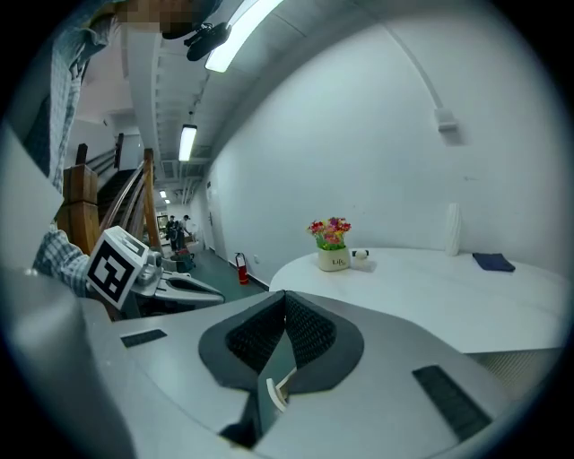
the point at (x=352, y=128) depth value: 0.61 meters
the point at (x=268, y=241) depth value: 1.39 meters
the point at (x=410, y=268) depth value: 0.36 meters
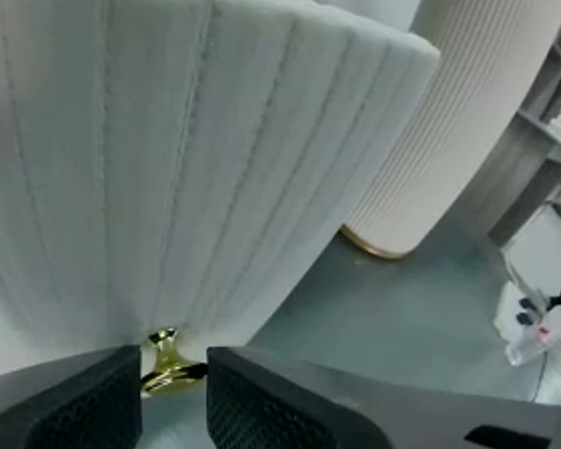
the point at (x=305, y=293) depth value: 0.66 meters
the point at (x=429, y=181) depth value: 0.68 meters
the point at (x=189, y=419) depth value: 0.40 meters
